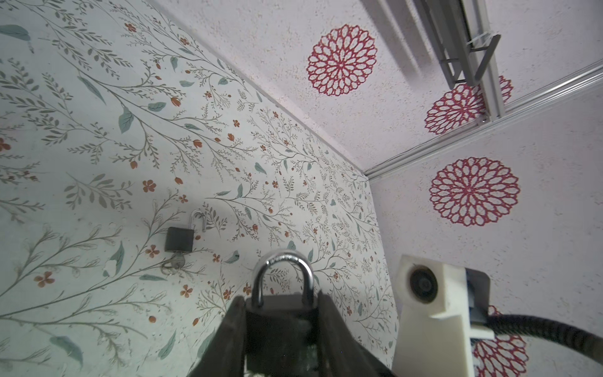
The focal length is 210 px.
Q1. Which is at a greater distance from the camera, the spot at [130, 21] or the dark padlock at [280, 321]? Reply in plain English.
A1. Looking at the spot at [130, 21] and the dark padlock at [280, 321], the one further back is the spot at [130, 21].

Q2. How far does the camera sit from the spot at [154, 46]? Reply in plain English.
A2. Along the camera's viewing axis, the spot at [154, 46] is 363 mm out.

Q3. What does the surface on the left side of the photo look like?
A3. It is a pale surface patterned with thin branches, grey-green leaves and small orange-brown flowers.

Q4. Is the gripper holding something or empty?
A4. Holding something

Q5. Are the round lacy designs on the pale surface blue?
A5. No, the round lacy designs are red.

